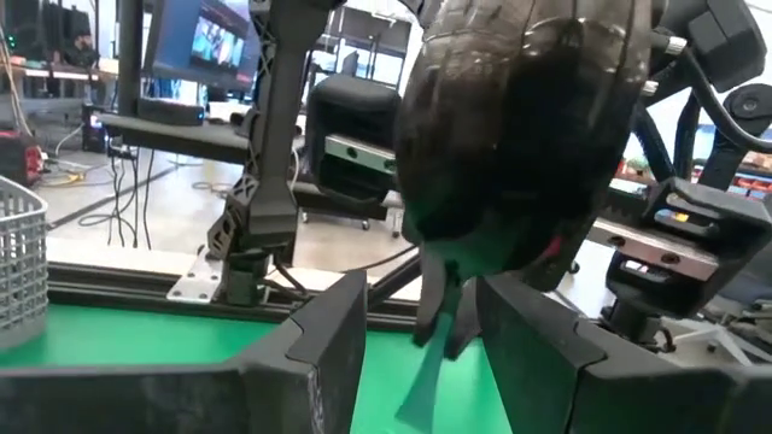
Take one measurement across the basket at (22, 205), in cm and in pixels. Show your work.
Physical span ≈ 15.1 cm
Edges: (24, 188), (24, 342)
Span in the image = 342 - 188 = 154 px
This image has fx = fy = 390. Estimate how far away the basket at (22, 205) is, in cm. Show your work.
Distance from the camera = focal length * physical span / span in the image = 390 * 15.1 / 154 = 38.2 cm
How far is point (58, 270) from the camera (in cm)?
47.9
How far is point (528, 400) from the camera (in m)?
0.076
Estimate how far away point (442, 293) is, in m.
0.124
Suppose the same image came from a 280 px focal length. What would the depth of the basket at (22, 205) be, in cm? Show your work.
Distance from the camera = focal length * physical span / span in the image = 280 * 15.1 / 154 = 27.5 cm
